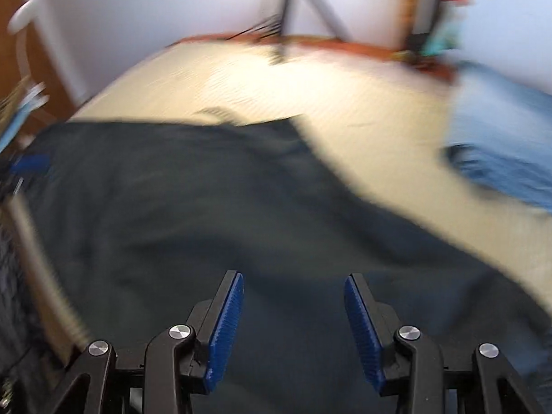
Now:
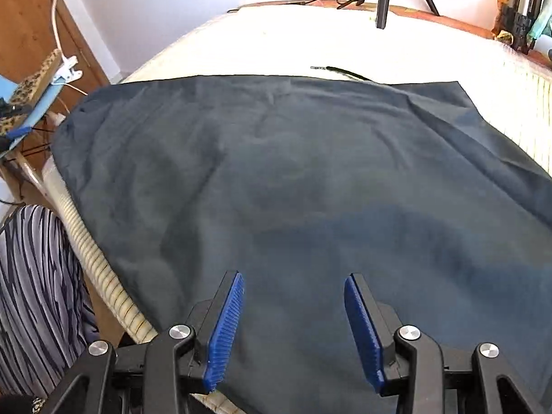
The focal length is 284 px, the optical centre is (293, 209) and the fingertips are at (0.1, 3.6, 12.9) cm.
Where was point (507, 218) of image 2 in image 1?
[304, 235]
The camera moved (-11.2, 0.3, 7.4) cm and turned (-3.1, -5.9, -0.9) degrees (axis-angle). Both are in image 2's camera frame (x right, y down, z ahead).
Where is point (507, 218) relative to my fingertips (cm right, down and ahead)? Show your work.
Match in image 1: (304, 235)
Lens distortion: too large to triangulate
Depth ≈ 15.2 cm
Right of the camera ≈ 14.5 cm
Down from the camera ≈ 0.6 cm
From the fingertips = (right, down, depth) - fingertips = (14.5, 0.6, 15.2) - (0.1, 3.6, 12.9) = (14.4, -3.0, 2.3) cm
Would closing now pinch that exact spot? no
